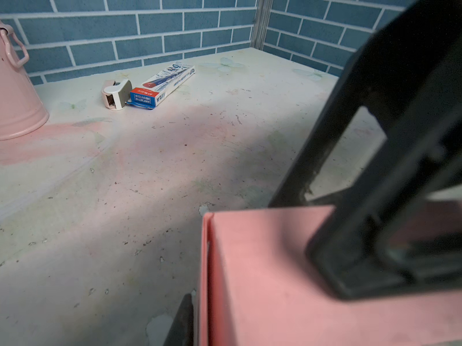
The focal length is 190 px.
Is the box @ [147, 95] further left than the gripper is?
Yes
